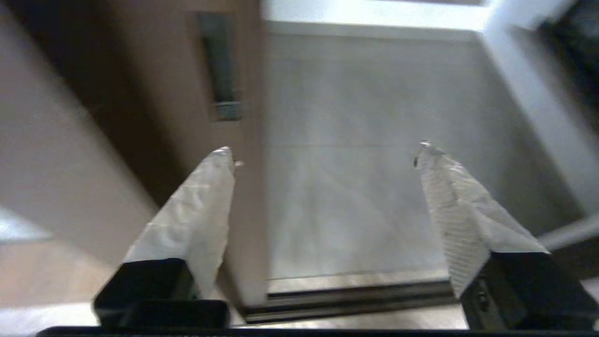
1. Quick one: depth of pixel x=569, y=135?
53.9 inches
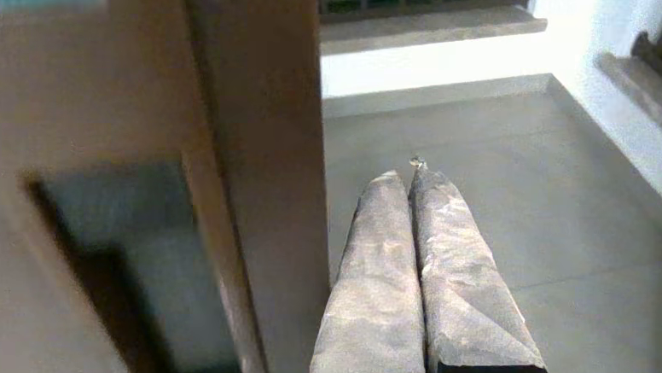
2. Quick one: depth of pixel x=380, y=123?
71.4 inches
